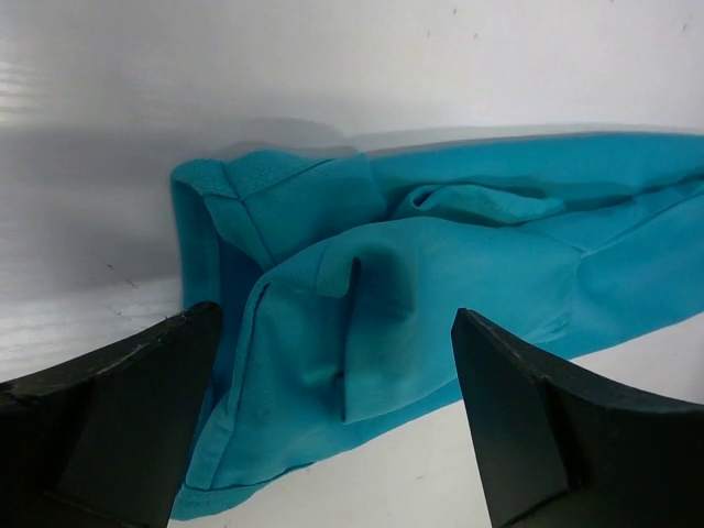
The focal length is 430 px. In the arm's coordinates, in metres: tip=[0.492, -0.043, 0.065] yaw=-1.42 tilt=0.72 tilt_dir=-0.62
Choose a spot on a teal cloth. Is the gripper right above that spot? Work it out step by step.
Teal cloth: at (341, 264)
Spot straight below the gripper: (316, 301)
Error right in the image ≈ -0.001 m
Error up in the image ≈ 0.020 m
Image right, in the arm's axes = (cos(yaw), sin(yaw)) = (cos(-1.42), sin(-1.42)) = (0.150, -0.989)
Image up, in the arm's axes = (-sin(yaw), cos(yaw)) = (0.989, 0.150)
Move = error right × image right + error up × image up = -0.001 × (0.150, -0.989) + 0.020 × (0.989, 0.150) = (0.020, 0.004) m
Target = tip + move = (0.492, -0.043) + (0.020, 0.004) = (0.512, -0.039) m
Distance to move = √(0.020² + 0.004²) = 0.02040 m
Lined up (within 0.02 m)? 0.02040 ≥ 0.02, so no
